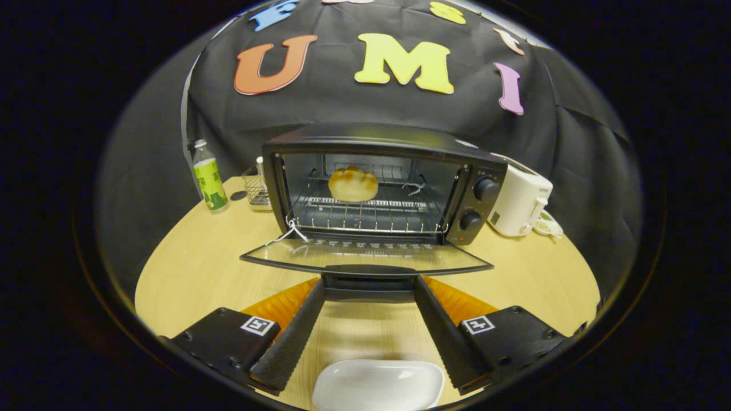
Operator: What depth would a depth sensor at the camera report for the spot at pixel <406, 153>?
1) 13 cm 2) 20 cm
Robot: 2
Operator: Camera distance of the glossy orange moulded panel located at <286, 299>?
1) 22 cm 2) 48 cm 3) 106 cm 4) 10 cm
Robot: 4
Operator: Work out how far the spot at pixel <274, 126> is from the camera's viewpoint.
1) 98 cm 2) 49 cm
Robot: 2
